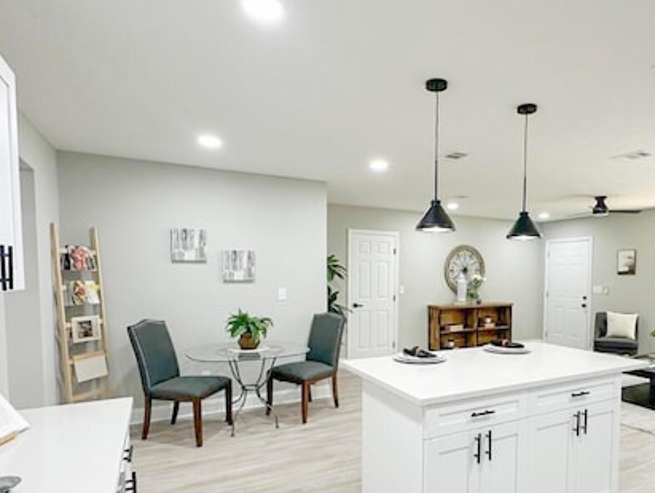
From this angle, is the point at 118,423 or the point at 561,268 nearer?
the point at 118,423

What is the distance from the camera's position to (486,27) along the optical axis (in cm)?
197

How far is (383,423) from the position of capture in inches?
86.0

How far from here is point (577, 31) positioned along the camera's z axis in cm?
192

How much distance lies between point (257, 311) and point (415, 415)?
3.13m

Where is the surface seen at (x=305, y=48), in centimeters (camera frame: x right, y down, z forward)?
(-8, -93, 228)

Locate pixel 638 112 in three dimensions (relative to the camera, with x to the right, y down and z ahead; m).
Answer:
(2.03, -0.88, 2.74)

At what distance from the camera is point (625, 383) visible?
5135mm

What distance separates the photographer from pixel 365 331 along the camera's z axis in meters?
6.92

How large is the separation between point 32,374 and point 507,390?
11.2ft

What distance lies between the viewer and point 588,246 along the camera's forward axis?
731cm

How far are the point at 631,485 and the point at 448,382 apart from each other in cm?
188

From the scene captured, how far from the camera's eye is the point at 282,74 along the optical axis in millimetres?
2572

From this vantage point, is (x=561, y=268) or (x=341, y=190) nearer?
(x=341, y=190)

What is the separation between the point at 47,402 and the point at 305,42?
3.24 m

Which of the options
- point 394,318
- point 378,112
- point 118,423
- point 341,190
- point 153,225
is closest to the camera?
point 118,423

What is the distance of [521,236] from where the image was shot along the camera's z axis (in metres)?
3.09

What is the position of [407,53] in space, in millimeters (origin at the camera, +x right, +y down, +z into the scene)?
(407, -928, 2251)

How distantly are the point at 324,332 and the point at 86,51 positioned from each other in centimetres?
307

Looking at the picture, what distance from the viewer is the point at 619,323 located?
20.7 ft

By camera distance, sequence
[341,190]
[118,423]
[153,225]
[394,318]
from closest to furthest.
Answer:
[118,423] < [153,225] < [341,190] < [394,318]

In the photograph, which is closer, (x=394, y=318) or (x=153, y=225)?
(x=153, y=225)

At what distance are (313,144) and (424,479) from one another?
2.76 meters
